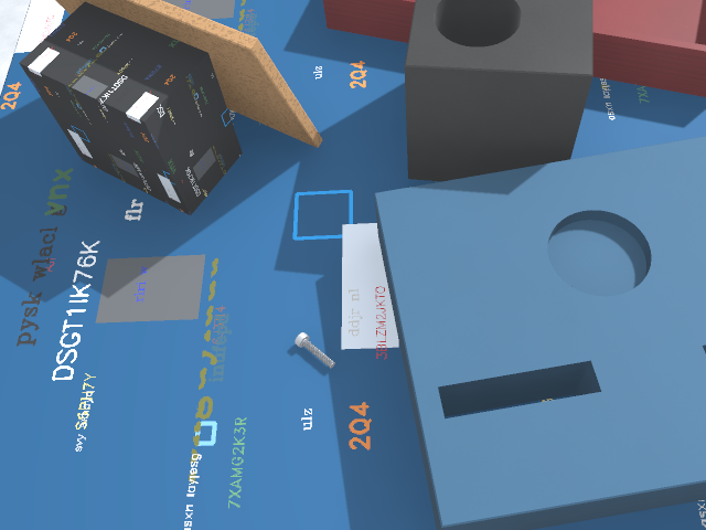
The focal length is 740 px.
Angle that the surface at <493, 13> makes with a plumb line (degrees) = 0
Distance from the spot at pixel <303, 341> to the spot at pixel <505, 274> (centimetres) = 8
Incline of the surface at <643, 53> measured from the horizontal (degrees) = 90
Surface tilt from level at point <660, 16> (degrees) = 0
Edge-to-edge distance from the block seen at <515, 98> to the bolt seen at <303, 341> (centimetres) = 9
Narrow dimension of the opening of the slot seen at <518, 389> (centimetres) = 1
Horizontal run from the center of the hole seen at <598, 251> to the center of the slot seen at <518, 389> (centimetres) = 6
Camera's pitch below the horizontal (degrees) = 60
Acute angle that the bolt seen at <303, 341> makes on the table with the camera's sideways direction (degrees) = 42
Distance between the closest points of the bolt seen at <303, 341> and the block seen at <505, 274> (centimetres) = 3
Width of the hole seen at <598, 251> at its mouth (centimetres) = 4
